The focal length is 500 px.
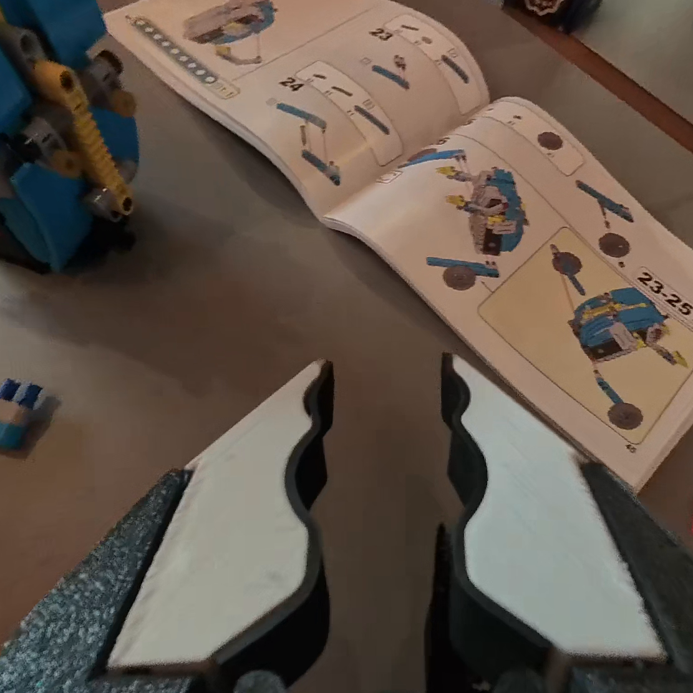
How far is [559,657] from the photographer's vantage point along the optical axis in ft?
0.181

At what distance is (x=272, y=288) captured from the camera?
23.3 centimetres

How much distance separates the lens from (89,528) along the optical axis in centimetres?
17.8

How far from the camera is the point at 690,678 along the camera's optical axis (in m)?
0.051

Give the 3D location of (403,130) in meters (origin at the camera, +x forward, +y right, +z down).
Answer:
(0.269, 0.032, -0.106)

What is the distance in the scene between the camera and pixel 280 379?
0.689 ft

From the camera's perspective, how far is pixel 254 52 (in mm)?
299

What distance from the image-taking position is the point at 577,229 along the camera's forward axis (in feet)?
0.805

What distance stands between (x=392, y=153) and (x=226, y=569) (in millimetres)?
236

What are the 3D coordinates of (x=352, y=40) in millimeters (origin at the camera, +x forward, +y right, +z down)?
(294, 7, -159)

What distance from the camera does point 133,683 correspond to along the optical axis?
2.29 inches

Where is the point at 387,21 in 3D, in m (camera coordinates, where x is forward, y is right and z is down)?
(0.301, 0.026, -0.173)

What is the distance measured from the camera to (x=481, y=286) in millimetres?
225
